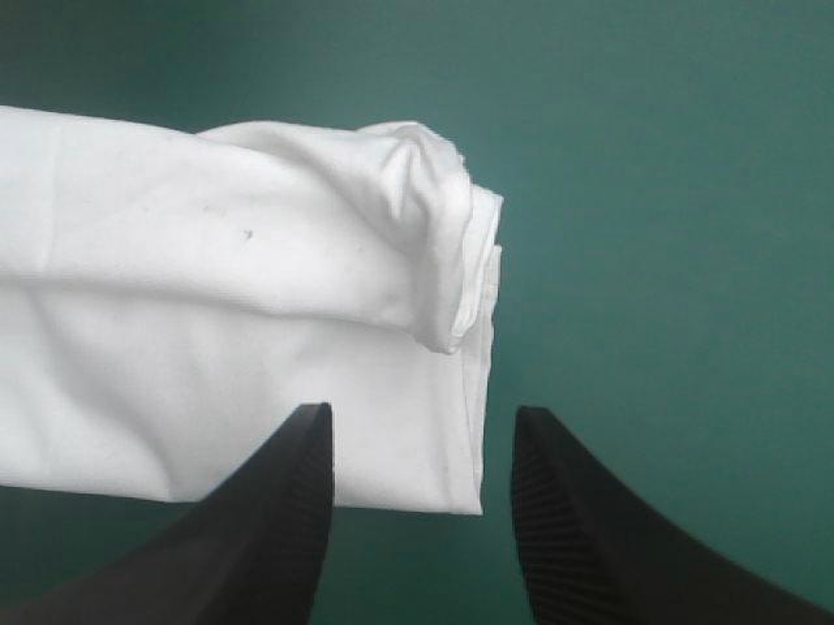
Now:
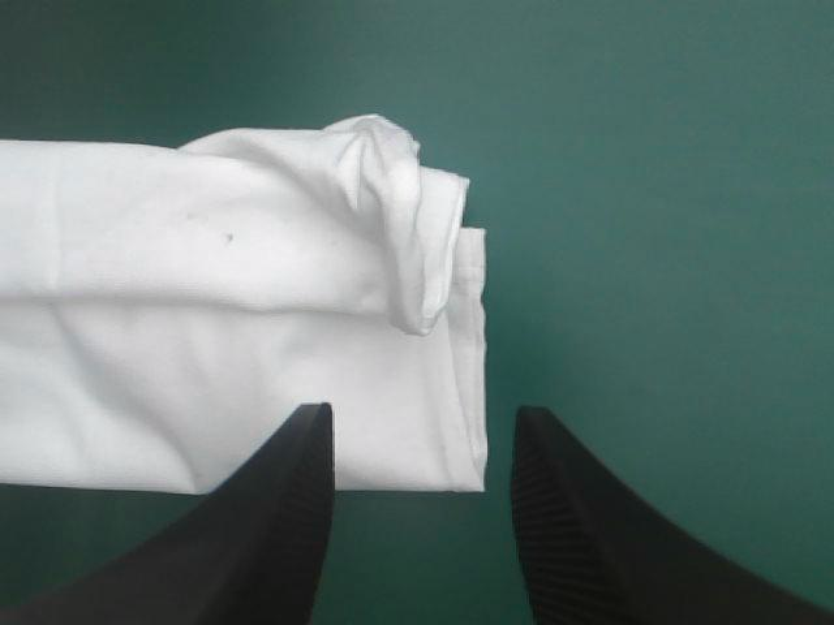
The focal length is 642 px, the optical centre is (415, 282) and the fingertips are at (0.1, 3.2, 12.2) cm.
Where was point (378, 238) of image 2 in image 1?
[412, 250]
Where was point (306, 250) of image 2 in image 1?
[331, 255]
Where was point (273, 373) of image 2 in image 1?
[277, 380]
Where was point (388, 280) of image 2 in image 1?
[418, 294]
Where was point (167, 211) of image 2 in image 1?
[181, 200]
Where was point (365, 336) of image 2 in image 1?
[377, 349]
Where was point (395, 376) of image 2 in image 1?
[403, 392]
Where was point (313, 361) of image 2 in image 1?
[321, 370]
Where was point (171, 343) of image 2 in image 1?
[167, 340]
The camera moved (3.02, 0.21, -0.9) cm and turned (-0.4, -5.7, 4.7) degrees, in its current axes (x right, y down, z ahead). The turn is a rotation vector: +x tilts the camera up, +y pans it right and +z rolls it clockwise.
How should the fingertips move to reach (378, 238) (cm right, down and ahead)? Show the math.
Same point in image 1: (412, 250)
Lens distortion: small
With the camera's turn undone = (412, 250) rotated by (0.4, 5.7, -4.7) degrees = (473, 243)
Parallax in x = 473 - 378 = 95 px
Pixels from centre = 473 - 415 = 58 px
Depth = (focal length × move right - pixels from centre × move ahead) / parallax = (642 × 3.02 - 58 × (-0.9)) / 95 = (1938.84 - (-52.2)) / 95 = 1991.04 / 95 = 21.0 cm
Right of the camera = (x - centre x) × depth / focal length = (378 - 415) × 21.0 / 642 = -1.2 cm
Down from the camera = (y - centre y) × depth / focal length = (238 - 282) × 21.0 / 642 = -1.4 cm
From the fingertips = (right, down, depth) - fingertips = (-1.2, -1.4, 21.0) - (0.1, 3.2, 12.2) = (-1.3, -4.6, 8.8) cm
Between the fingers? no
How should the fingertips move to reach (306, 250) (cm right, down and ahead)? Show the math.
Same point in image 1: (331, 255)
Lens distortion: small
With the camera's turn undone = (331, 255) rotated by (0.4, 5.7, -4.7) degrees = (393, 255)
Parallax in x = 393 - 306 = 87 px
Pixels from centre = 393 - 415 = -22 px
Depth = (focal length × move right - pixels from centre × move ahead) / parallax = (642 × 3.02 - (-22) × (-0.9)) / 87 = (1938.84 - 19.8) / 87 = 1919.04 / 87 = 22.1 cm
Right of the camera = (x - centre x) × depth / focal length = (306 - 415) × 22.1 / 642 = -3.8 cm
Down from the camera = (y - centre y) × depth / focal length = (250 - 282) × 22.1 / 642 = -1.1 cm
From the fingertips = (right, down, depth) - fingertips = (-3.8, -1.1, 22.1) - (0.1, 3.2, 12.2) = (-3.9, -4.3, 9.9) cm
Between the fingers? no
